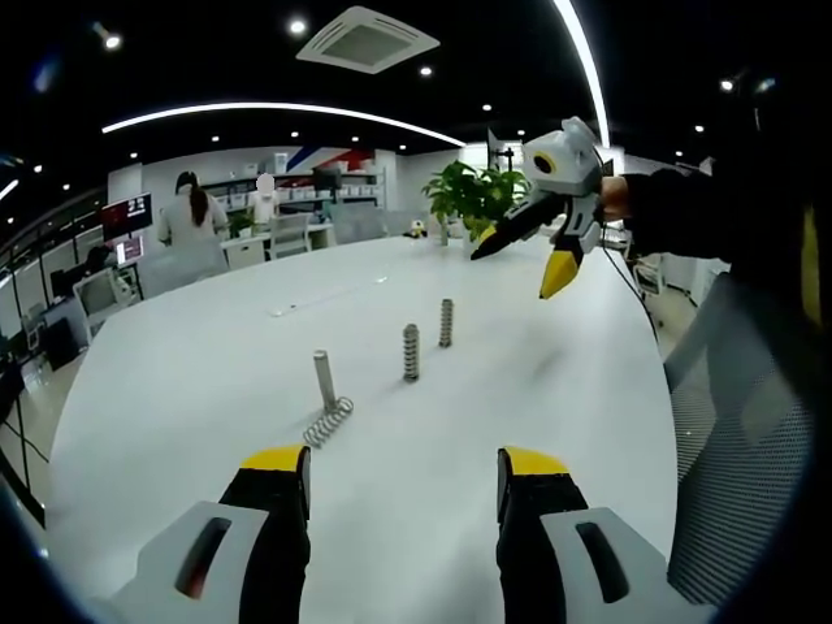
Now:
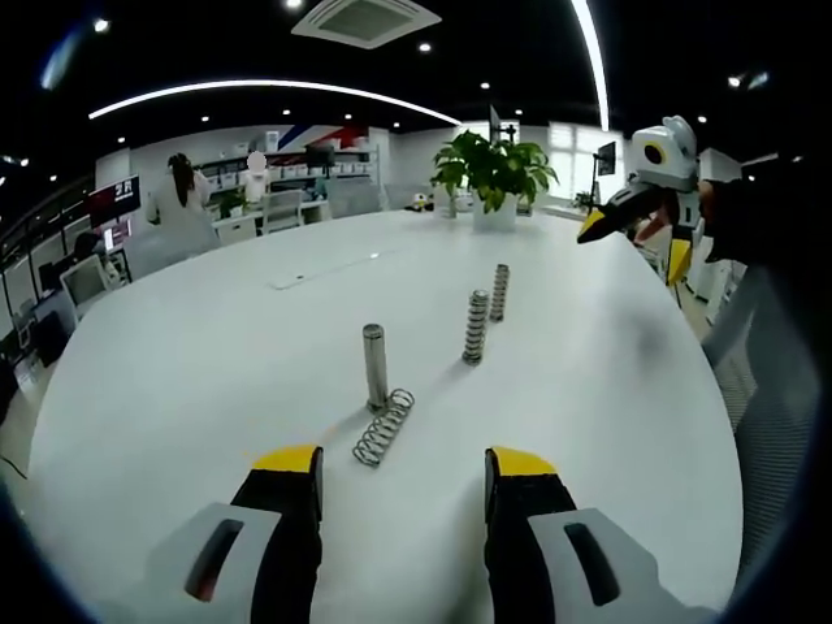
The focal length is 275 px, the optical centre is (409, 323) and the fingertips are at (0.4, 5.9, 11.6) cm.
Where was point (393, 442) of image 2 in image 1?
[332, 434]
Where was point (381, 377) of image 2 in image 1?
[329, 387]
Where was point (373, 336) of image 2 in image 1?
[320, 357]
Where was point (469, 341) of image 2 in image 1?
[407, 364]
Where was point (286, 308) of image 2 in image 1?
[280, 333]
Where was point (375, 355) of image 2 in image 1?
[323, 371]
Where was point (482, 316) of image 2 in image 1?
[414, 344]
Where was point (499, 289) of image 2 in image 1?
[445, 320]
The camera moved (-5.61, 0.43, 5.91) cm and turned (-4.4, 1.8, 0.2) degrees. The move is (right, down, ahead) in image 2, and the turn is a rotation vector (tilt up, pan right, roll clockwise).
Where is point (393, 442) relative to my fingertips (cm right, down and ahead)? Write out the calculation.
Match in image 1: (332, 434)
Lens distortion: too large to triangulate
Depth ≈ 14.8 cm
Right of the camera ≈ -0.9 cm
Down from the camera ≈ 6.8 cm
From the fingertips = (right, down, depth) - fingertips = (-0.9, 6.8, 14.8) - (0.4, 5.9, 11.6) = (-1.3, 0.9, 3.2) cm
Is that point where the fingertips would close? no
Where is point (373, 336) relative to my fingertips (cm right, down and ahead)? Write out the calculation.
Match in image 1: (320, 357)
Lens distortion: too large to triangulate
Depth ≈ 14.3 cm
Right of the camera = (x - centre x) · depth / focal length = (373 - 409) · 14.3 / 275 = -1.9 cm
Down from the camera = (y - centre y) · depth / focal length = (336 - 323) · 14.3 / 275 = 0.7 cm
From the fingertips = (right, down, depth) - fingertips = (-1.9, 0.7, 14.3) - (0.4, 5.9, 11.6) = (-2.3, -5.2, 2.7) cm
Is that point where the fingertips would close? no
